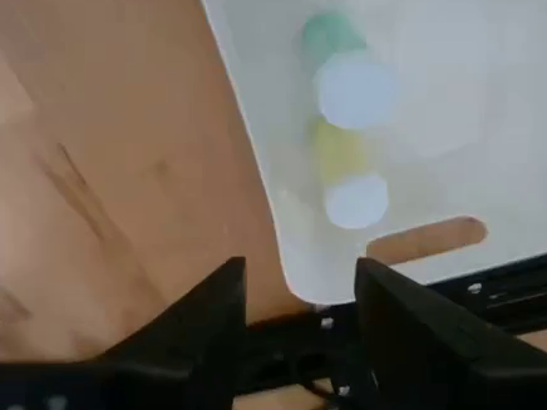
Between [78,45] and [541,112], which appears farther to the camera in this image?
[541,112]

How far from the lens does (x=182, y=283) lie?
0.28m

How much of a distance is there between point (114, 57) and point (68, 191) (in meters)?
0.08

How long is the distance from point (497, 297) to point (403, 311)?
0.29 metres

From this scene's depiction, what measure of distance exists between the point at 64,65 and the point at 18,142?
5.0 centimetres

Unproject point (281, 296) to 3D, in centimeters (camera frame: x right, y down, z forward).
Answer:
(0.6, 6.7, 29.9)

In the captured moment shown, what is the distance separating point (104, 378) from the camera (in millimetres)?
34

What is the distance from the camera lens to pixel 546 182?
26.3cm

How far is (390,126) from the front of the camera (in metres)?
0.22

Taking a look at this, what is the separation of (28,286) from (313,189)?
0.20m

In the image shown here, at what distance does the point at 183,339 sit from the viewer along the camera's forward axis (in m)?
0.06

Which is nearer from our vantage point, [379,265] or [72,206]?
[379,265]

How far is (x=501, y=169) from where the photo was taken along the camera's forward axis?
0.25 m

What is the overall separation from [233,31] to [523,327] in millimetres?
333

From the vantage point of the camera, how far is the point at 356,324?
0.32 m

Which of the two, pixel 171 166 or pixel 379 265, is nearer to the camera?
pixel 379 265

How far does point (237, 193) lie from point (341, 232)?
7.6cm

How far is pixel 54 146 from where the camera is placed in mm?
206

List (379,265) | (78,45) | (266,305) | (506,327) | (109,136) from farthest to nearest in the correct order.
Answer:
(506,327)
(266,305)
(109,136)
(78,45)
(379,265)

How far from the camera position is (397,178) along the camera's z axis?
0.804ft

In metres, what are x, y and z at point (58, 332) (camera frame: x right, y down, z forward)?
(-0.159, 0.094, 0.297)

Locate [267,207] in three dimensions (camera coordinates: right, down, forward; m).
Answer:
(-0.004, 0.001, 0.246)

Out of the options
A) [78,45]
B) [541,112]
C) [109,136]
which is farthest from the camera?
[541,112]
